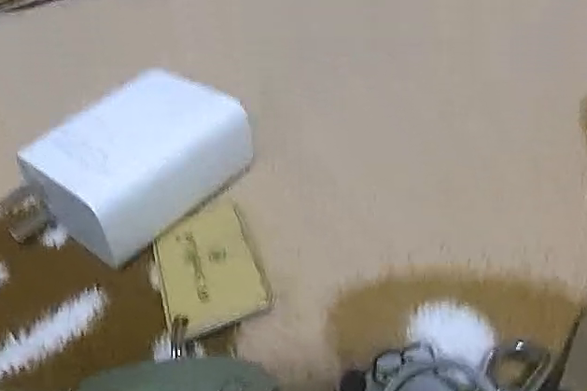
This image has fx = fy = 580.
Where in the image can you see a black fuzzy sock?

I don't see the black fuzzy sock anywhere in the frame.

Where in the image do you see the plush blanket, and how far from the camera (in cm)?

x=446, y=113, 19.9 cm

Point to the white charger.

x=140, y=164

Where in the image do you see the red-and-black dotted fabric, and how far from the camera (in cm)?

I can't see the red-and-black dotted fabric here.

